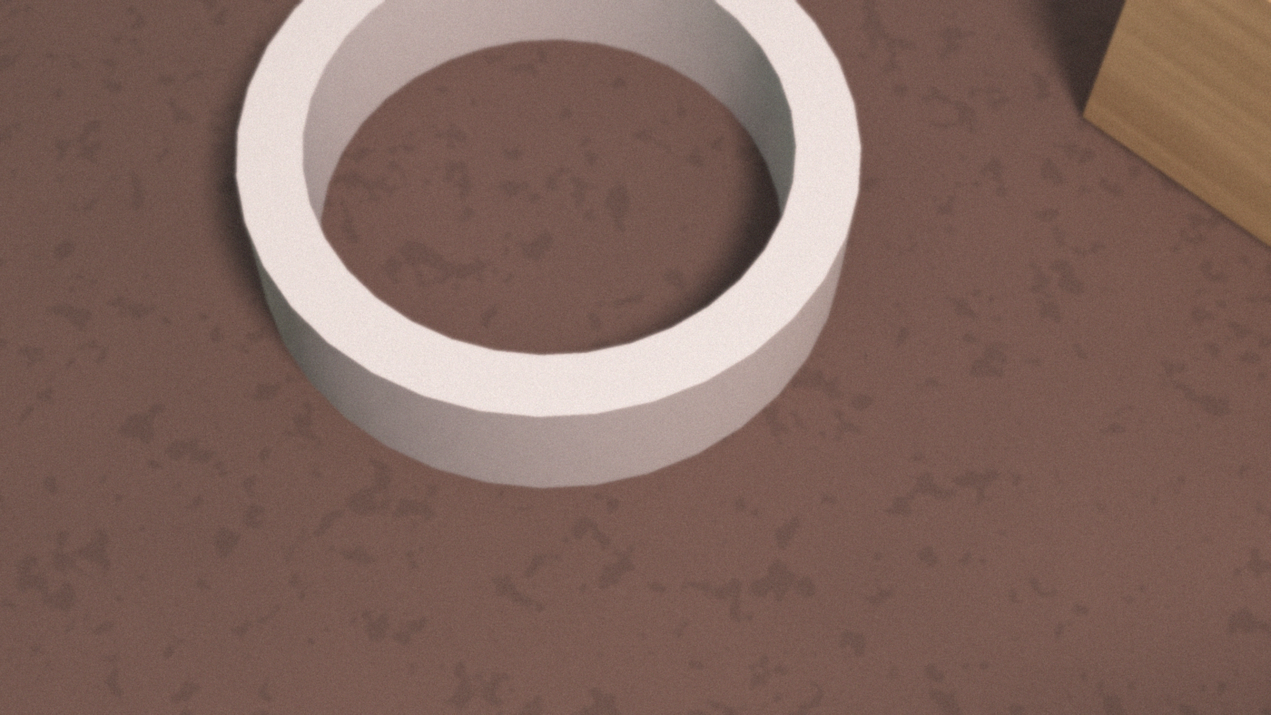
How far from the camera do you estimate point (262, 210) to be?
0.975ft

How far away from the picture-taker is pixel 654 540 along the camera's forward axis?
11.77 inches

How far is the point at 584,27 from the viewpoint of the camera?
0.341 m

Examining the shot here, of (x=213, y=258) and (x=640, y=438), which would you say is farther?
(x=213, y=258)

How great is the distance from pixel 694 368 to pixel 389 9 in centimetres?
8.3

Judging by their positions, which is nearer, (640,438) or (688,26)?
(640,438)

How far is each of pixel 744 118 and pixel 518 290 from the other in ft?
0.163

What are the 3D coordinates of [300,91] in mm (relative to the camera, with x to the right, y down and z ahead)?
(-52, -41, 308)

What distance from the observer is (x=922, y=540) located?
0.300 m

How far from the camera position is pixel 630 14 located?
0.334 metres

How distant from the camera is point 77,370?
311mm

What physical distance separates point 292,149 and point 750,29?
2.95 inches

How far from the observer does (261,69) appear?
31.0 cm

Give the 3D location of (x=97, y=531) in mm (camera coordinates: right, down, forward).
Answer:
(-81, 26, 298)

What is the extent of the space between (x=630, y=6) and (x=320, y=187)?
0.198 feet

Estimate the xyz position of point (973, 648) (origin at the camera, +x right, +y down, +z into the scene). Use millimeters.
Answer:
(50, 43, 292)

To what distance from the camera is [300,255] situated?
0.294 meters

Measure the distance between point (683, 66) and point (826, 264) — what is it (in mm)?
61

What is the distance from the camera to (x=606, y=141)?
33.4cm

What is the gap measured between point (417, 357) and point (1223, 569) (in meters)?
0.125

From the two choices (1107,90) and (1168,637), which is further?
(1107,90)
